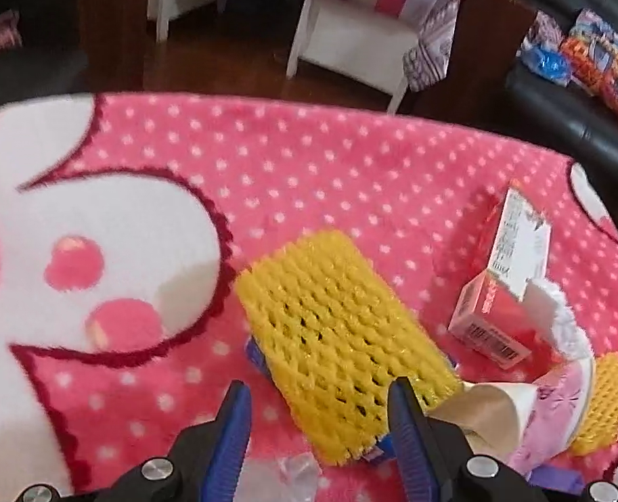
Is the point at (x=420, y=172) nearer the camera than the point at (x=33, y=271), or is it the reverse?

point at (x=33, y=271)

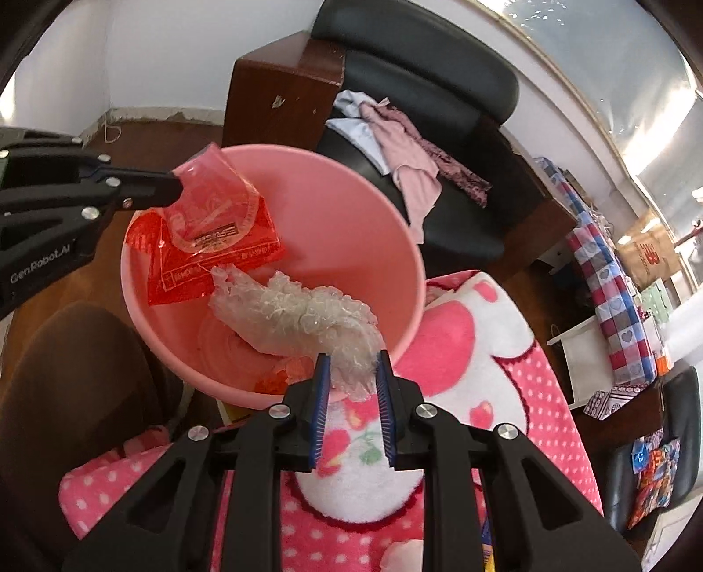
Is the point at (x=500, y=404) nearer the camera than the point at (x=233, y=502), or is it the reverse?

point at (x=233, y=502)

